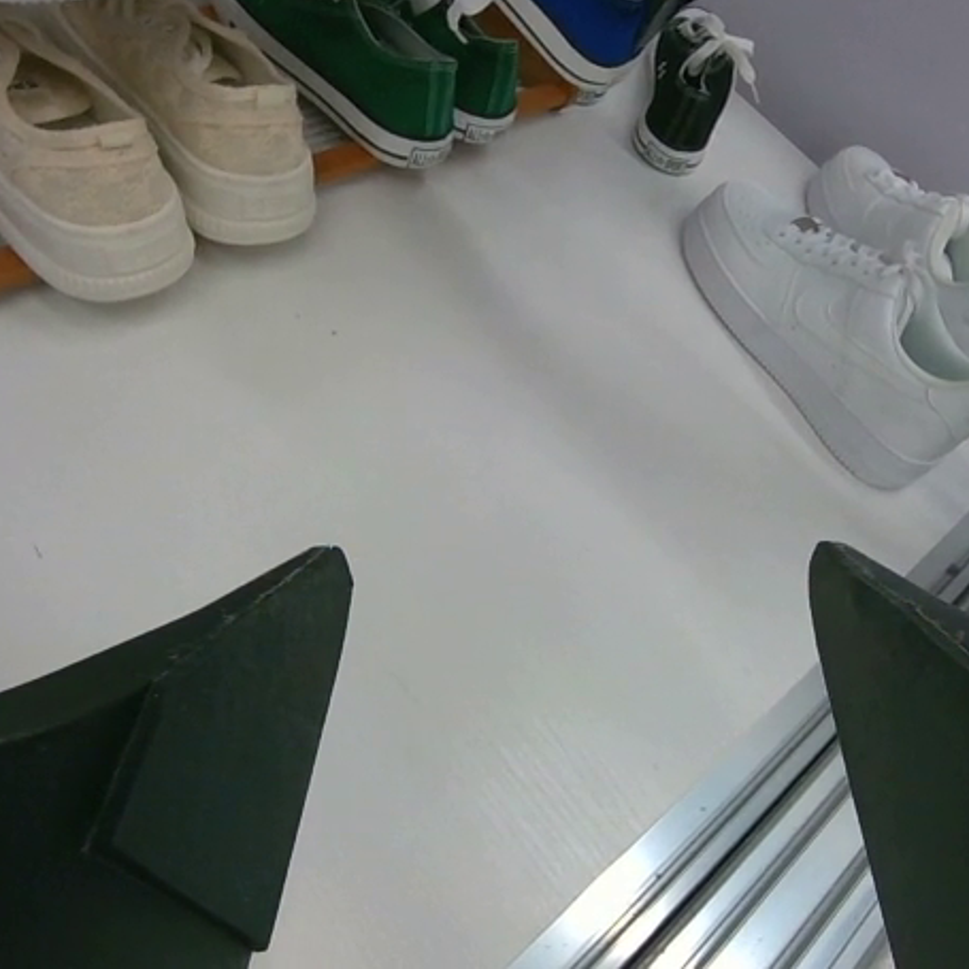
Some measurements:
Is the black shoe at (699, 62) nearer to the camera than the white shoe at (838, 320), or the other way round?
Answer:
the white shoe
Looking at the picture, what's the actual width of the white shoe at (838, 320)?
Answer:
11.3cm
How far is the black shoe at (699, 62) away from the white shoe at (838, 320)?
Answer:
29.7cm
